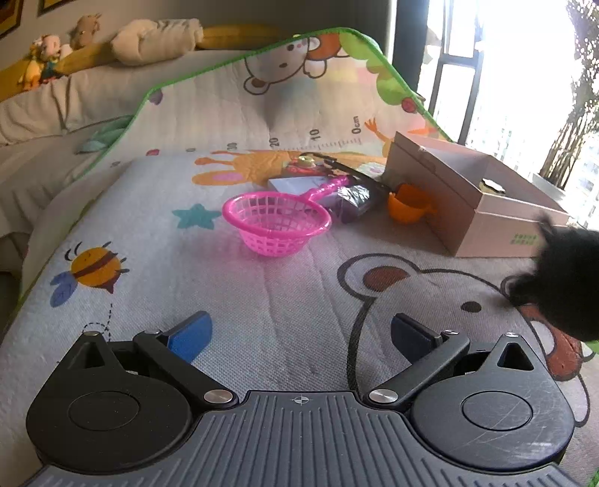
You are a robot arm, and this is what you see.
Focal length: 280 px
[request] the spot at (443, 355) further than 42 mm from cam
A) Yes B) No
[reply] A
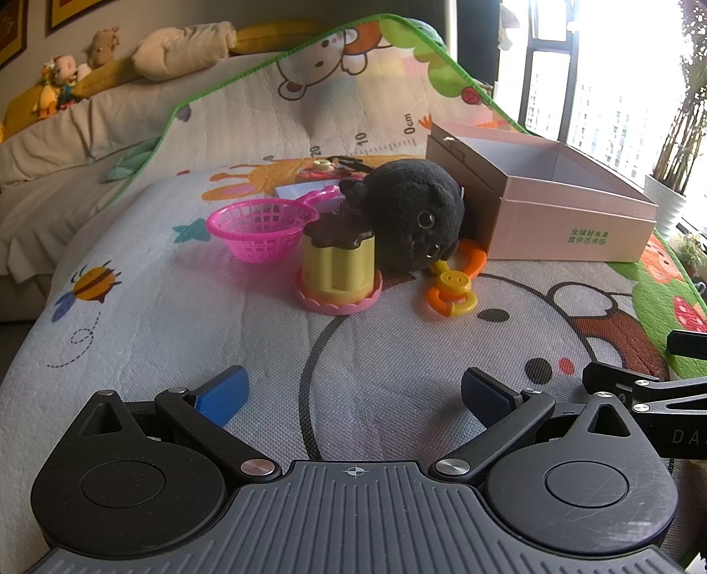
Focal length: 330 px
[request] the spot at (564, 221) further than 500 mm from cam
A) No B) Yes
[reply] A
